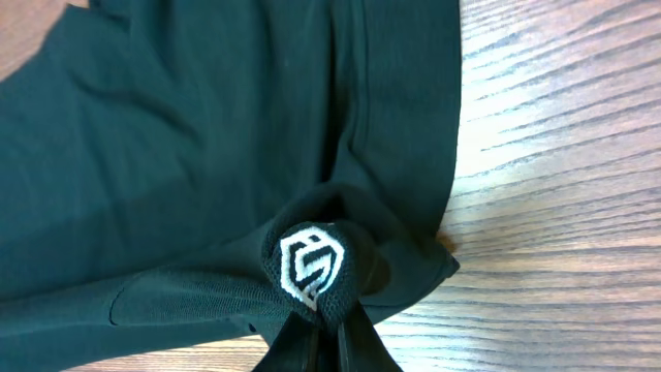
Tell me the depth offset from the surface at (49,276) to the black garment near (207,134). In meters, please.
-0.069
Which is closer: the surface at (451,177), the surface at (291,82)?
surface at (451,177)
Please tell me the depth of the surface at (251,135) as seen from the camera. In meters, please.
0.237
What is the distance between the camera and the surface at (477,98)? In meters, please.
0.193
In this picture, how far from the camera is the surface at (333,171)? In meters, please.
0.218
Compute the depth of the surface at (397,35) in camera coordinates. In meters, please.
0.208
